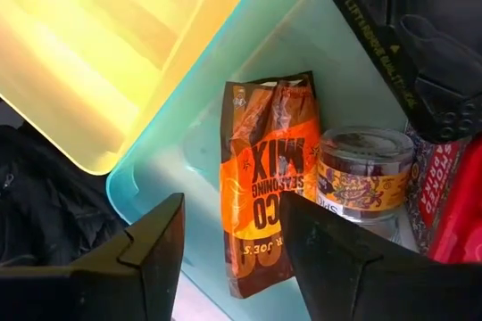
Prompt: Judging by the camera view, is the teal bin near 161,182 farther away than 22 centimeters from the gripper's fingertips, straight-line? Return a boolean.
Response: False

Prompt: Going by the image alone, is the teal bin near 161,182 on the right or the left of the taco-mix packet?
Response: Left

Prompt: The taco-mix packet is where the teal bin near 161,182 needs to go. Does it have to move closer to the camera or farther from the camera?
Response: Closer

